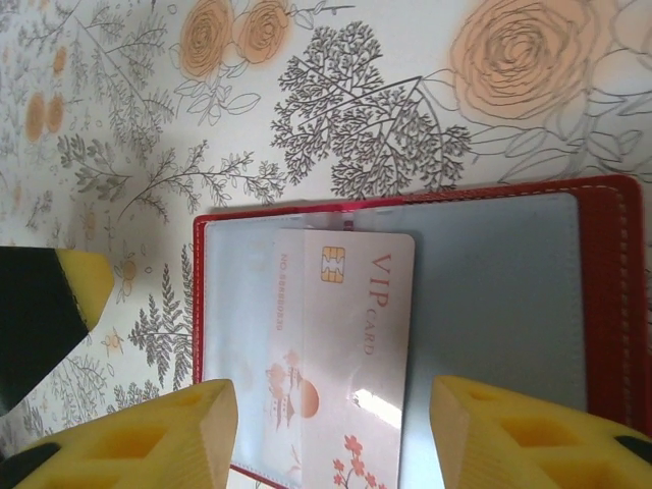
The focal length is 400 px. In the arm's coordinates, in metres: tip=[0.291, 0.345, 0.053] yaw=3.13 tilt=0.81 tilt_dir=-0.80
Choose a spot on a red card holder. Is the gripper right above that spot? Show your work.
Red card holder: at (609, 201)
Spot straight below the gripper: (400, 369)
Gap right in the image ≈ 0.055 m
Gap up in the image ≈ 0.045 m
Image right, in the arm's axes = (cos(yaw), sin(yaw)) = (cos(3.13), sin(3.13)) = (-1.000, 0.012)
Image up, in the arm's axes = (-sin(yaw), cos(yaw)) = (-0.012, -1.000)
Move = gap right × image right + gap up × image up = 0.055 × (-1.000, 0.012) + 0.045 × (-0.012, -1.000) = (-0.056, -0.044) m
Target = tip + move = (0.291, 0.345) + (-0.056, -0.044) = (0.235, 0.301) m
Length of the move = √((-0.056)² + (-0.044)²) = 0.071 m
Lined up (within 0.02 m)? 0.071 ≥ 0.02, so no
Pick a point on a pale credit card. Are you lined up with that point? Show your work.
Pale credit card: at (340, 323)
Spot straight below the gripper: (400, 369)
Gap right in the image ≈ -0.021 m
Gap up in the image ≈ 0.013 m
Image right, in the arm's axes = (cos(yaw), sin(yaw)) = (cos(3.13), sin(3.13)) = (-1.000, 0.012)
Image up, in the arm's axes = (-sin(yaw), cos(yaw)) = (-0.012, -1.000)
Move = gap right × image right + gap up × image up = -0.021 × (-1.000, 0.012) + 0.013 × (-0.012, -1.000) = (0.021, -0.013) m
Target = tip + move = (0.291, 0.345) + (0.021, -0.013) = (0.312, 0.332) m
Length of the move = √(0.021² + (-0.013)²) = 0.025 m
Lined up (within 0.02 m)? 0.025 ≥ 0.02, so no
